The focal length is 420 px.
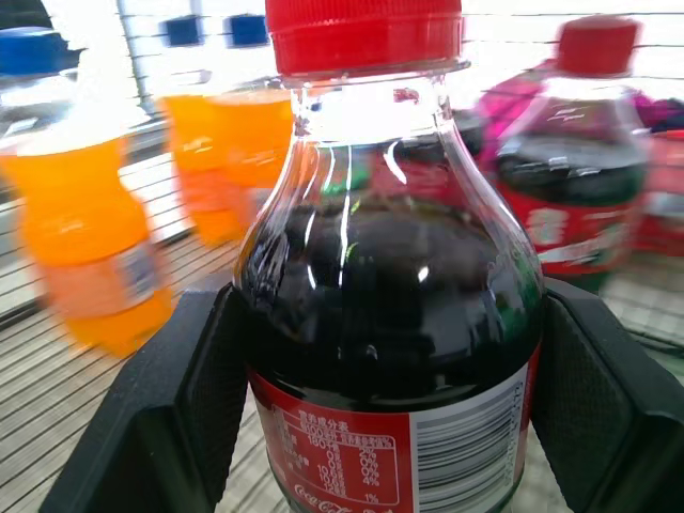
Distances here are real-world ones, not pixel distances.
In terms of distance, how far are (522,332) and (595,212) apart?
12.3 cm

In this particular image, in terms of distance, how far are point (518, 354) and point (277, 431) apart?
44 mm

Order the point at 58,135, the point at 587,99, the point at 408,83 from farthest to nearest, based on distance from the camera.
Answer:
the point at 58,135 → the point at 587,99 → the point at 408,83

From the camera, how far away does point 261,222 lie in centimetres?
8.1

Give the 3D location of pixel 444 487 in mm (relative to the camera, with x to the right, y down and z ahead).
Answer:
(18, 40, 72)

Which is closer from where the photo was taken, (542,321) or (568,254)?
(542,321)

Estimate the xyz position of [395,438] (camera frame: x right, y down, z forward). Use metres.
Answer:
(0.009, 0.029, 0.066)

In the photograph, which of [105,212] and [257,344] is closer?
[257,344]

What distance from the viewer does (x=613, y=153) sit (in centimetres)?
16.0

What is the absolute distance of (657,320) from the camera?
0.251 meters

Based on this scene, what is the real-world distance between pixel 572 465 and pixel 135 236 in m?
0.214

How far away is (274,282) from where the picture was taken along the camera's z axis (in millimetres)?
72

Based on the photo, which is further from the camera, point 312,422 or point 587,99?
point 587,99

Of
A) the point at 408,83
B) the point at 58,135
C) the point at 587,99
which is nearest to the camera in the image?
the point at 408,83

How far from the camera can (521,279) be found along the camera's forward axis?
7.1 cm

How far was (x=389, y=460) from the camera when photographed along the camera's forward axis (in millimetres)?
68

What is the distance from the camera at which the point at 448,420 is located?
65 millimetres

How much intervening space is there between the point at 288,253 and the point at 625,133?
0.158m

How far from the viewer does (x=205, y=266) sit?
0.321 metres

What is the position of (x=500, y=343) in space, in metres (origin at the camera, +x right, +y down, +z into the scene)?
(0.026, 0.014, 0.066)

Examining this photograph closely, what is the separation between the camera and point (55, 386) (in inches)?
8.80

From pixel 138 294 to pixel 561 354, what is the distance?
21.5 cm

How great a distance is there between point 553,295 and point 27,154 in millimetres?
209
